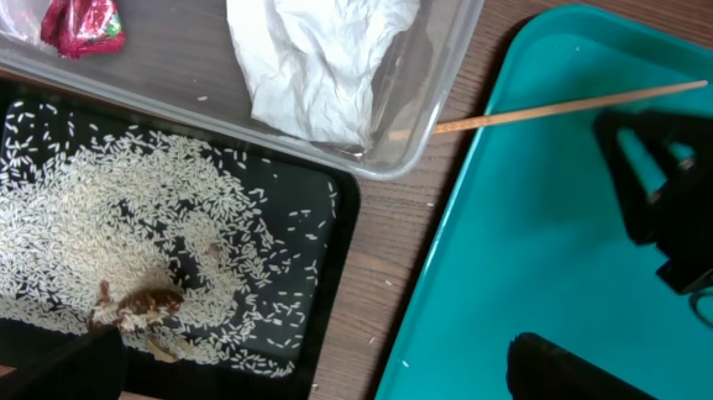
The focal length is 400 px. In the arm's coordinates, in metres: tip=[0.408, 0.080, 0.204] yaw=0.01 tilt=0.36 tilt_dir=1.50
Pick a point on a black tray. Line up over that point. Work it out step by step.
Black tray: at (214, 388)
Going straight down, the gripper lands at: (309, 225)
Offset right in the image ≈ -0.073 m
Offset up in the image ≈ -0.132 m
Image right, in the arm's axes = (cos(yaw), sin(yaw)) = (cos(0.01), sin(0.01)) = (1.000, 0.010)
Image up, in the arm's axes = (-sin(yaw), cos(yaw)) = (-0.010, 1.000)
Move = offset right × image right + offset up × image up = -0.073 × (1.000, 0.010) + (-0.132) × (-0.010, 1.000) = (-0.072, -0.133) m
Goal = tip + move = (0.408, 0.080) + (-0.072, -0.133) = (0.336, -0.053) m
Distance to move = √((-0.072)² + (-0.133)²) = 0.151 m
Lined up before the move (within 0.02 m)? 0.151 ≥ 0.02, so no
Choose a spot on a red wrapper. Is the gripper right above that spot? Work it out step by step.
Red wrapper: at (83, 27)
Going straight down, the gripper lands at: (309, 225)
Offset right in the image ≈ -0.150 m
Offset up in the image ≈ 0.133 m
Image right, in the arm's axes = (cos(yaw), sin(yaw)) = (cos(0.01), sin(0.01)) = (1.000, 0.010)
Image up, in the arm's axes = (-sin(yaw), cos(yaw)) = (-0.010, 1.000)
Move = offset right × image right + offset up × image up = -0.150 × (1.000, 0.010) + 0.133 × (-0.010, 1.000) = (-0.151, 0.132) m
Goal = tip + move = (0.408, 0.080) + (-0.151, 0.132) = (0.257, 0.212) m
Distance to move = √((-0.151)² + 0.132²) = 0.201 m
Lined up (within 0.02 m)? 0.201 ≥ 0.02, so no
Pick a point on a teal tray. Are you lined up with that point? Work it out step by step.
Teal tray: at (538, 268)
Going straight down, the gripper lands at: (309, 225)
Offset right in the image ≈ 0.179 m
Offset up in the image ≈ -0.033 m
Image right, in the arm's axes = (cos(yaw), sin(yaw)) = (cos(0.01), sin(0.01)) = (1.000, 0.010)
Image up, in the arm's axes = (-sin(yaw), cos(yaw)) = (-0.010, 1.000)
Move = offset right × image right + offset up × image up = 0.179 × (1.000, 0.010) + (-0.033) × (-0.010, 1.000) = (0.179, -0.031) m
Goal = tip + move = (0.408, 0.080) + (0.179, -0.031) = (0.587, 0.049) m
Distance to move = √(0.179² + (-0.031)²) = 0.182 m
Lined up (within 0.02 m)? 0.182 ≥ 0.02, so no
